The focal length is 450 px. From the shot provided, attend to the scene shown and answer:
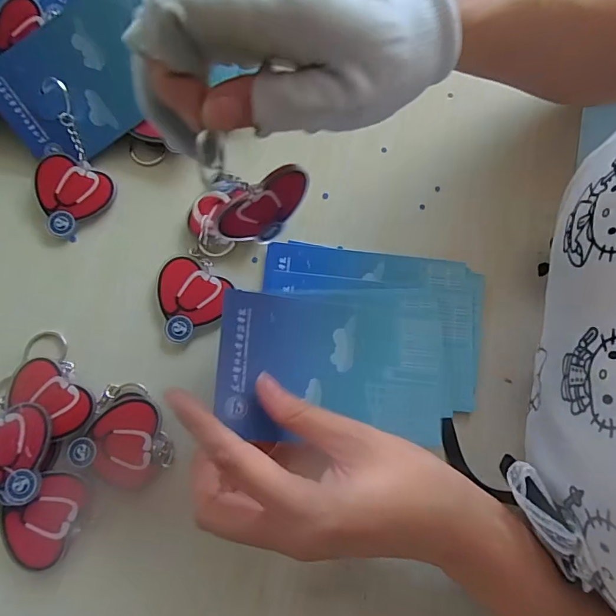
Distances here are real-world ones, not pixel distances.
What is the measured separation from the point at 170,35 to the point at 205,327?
0.557ft

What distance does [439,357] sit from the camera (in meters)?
0.279

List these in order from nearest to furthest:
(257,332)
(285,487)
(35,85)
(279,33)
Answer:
(279,33) < (285,487) < (257,332) < (35,85)

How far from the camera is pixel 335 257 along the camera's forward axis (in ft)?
0.982

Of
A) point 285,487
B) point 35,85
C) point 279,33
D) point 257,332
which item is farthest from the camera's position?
point 35,85

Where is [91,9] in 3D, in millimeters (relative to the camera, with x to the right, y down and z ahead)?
(-140, -194, 291)

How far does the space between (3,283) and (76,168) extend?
0.088m

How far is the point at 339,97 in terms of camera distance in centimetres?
16.9

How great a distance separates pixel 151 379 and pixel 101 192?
0.130 meters

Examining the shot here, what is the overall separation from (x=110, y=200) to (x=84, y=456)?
16.3 cm

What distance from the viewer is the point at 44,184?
0.976ft

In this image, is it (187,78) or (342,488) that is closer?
(187,78)

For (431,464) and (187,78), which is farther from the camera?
(431,464)

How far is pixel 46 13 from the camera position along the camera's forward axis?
0.295 m

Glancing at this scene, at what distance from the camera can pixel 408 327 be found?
0.907ft

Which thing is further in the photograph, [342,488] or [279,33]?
[342,488]

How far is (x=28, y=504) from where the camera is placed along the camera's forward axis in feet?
0.808

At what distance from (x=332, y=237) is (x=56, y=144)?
196 mm

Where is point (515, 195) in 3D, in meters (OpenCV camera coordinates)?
(0.146, -0.080, 0.316)

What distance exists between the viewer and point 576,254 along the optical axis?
22.3 centimetres

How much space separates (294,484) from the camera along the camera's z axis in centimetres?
19.0

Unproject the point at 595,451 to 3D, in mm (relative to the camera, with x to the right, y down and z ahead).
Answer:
(124, 61, 193)

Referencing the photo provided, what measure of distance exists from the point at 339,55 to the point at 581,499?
0.207m
